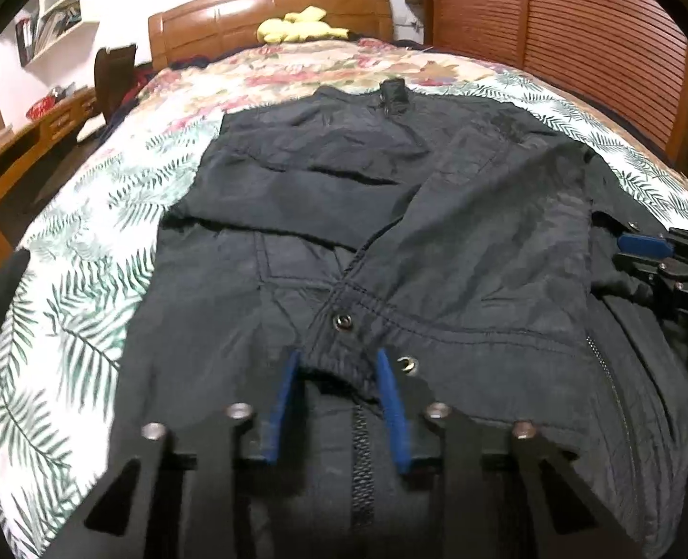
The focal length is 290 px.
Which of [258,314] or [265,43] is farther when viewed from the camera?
[265,43]

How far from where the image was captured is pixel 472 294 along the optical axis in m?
0.144

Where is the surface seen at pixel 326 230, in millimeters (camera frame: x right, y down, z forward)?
(-12, -32, 192)

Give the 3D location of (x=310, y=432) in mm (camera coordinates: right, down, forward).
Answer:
(-13, 59, 101)

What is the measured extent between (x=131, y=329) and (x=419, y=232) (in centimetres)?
17.4

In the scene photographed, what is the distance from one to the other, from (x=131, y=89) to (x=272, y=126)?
125.5cm

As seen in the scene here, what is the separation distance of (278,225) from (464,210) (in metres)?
0.123

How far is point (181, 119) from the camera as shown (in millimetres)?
540

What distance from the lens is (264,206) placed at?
0.209 m

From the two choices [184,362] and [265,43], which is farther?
[265,43]

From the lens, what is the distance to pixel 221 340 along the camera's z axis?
0.437 feet

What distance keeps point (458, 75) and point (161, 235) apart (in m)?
0.804

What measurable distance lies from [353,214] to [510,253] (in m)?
0.109

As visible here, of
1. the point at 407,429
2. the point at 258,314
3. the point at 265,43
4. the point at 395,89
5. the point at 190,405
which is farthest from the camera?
the point at 265,43

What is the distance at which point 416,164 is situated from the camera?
252mm

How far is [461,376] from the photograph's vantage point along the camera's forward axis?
0.116m

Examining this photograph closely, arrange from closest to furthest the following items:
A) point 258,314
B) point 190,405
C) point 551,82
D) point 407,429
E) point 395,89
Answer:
point 407,429, point 190,405, point 258,314, point 395,89, point 551,82

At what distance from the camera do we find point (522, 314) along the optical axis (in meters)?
0.130

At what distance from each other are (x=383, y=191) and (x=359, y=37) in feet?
5.354

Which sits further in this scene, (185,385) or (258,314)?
(258,314)

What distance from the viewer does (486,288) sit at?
146 mm

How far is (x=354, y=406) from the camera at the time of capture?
109mm

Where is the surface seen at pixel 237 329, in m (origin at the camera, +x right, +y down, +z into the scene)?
(-0.053, 0.025, 0.139)
